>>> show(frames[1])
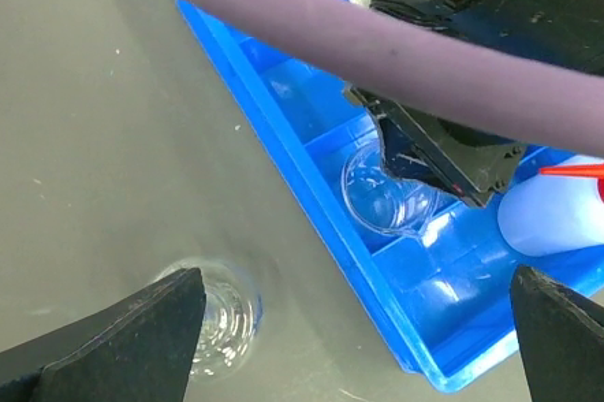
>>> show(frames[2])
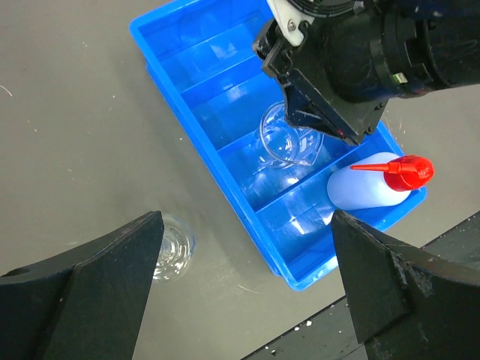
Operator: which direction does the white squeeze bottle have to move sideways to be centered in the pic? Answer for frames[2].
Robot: Left.
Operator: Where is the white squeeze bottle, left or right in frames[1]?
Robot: Right.
